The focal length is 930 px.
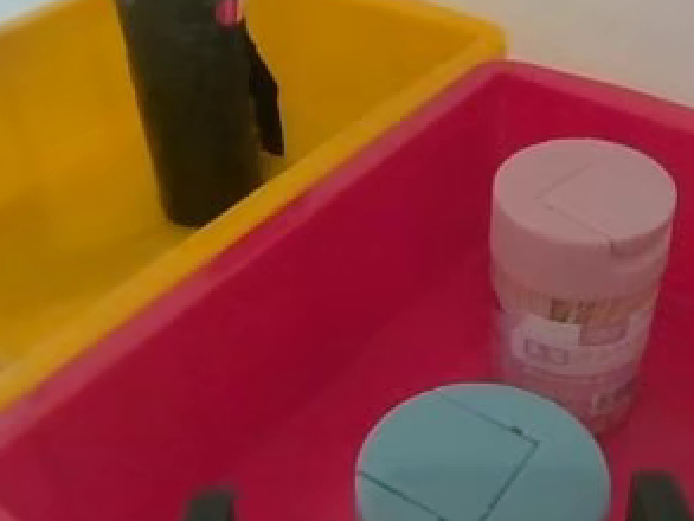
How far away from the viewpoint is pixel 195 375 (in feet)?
0.84

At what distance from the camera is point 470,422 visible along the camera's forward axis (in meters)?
0.19

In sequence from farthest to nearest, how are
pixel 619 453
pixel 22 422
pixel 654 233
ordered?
1. pixel 619 453
2. pixel 654 233
3. pixel 22 422

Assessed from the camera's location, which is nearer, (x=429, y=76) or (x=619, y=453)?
(x=619, y=453)

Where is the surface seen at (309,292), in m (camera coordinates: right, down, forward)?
(-0.011, 0.010, 0.286)

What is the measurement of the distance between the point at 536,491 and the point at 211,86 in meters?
0.22

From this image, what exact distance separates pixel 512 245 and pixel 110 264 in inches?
7.29

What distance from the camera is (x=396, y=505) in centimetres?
17.2

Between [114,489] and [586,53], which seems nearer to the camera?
[114,489]

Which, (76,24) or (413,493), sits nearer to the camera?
(413,493)

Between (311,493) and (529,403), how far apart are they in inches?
4.29

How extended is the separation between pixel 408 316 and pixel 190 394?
101mm

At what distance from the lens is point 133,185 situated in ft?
1.35

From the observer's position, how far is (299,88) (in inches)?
16.82

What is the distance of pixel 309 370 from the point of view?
0.30 m

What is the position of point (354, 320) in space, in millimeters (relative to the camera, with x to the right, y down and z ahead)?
(3, 20, 310)

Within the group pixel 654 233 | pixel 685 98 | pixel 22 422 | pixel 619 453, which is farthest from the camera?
pixel 685 98

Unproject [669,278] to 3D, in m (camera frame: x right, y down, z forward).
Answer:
(0.115, 0.006, 0.325)

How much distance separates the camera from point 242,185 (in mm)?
380

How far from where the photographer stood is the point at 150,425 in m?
0.25

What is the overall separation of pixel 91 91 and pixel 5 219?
0.07 meters

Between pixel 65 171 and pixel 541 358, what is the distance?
9.73 inches

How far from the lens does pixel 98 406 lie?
23.1 centimetres
